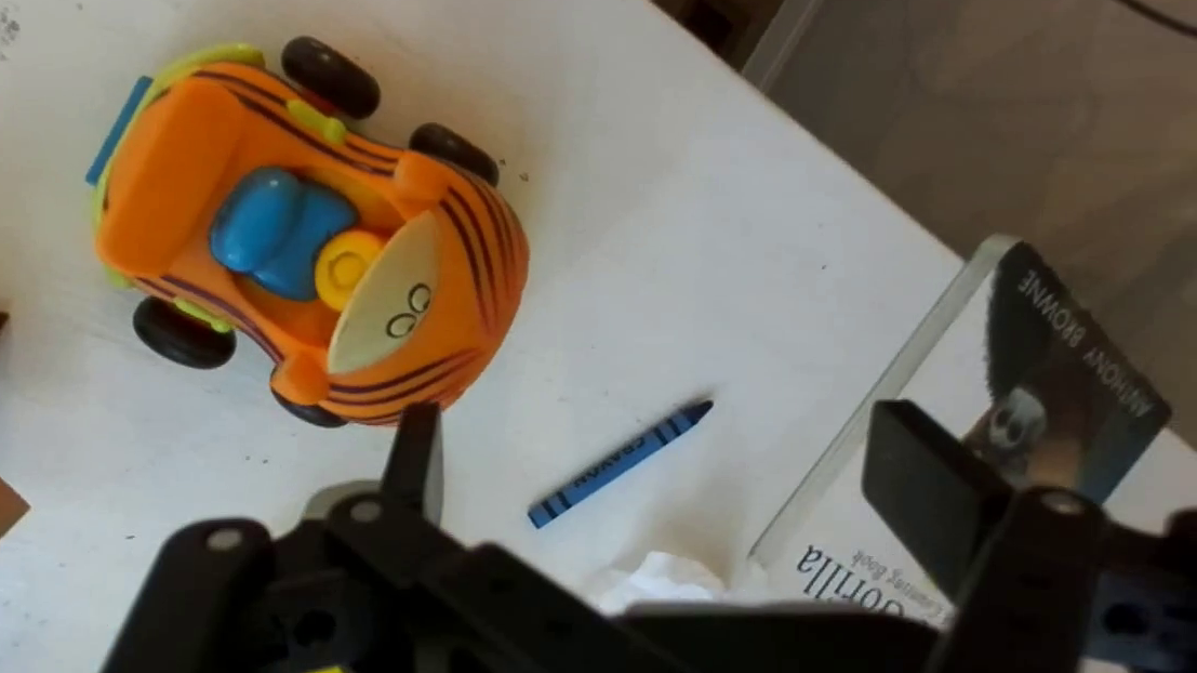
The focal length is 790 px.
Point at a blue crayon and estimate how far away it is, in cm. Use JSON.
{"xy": [680, 422], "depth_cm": 30.9}
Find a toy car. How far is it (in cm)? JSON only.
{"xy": [305, 236], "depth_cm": 20.1}
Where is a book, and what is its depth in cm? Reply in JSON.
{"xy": [1011, 368], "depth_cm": 35.7}
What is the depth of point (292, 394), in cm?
20.0
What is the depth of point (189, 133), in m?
0.176
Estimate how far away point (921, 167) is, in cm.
106.0
